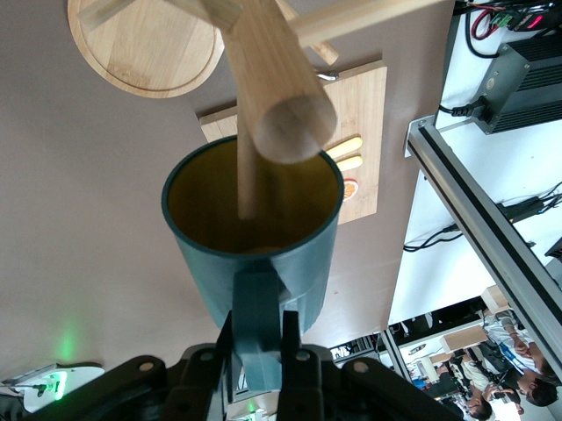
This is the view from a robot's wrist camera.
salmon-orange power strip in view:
no
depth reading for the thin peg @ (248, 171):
0.152m
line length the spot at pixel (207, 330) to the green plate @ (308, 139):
not in view
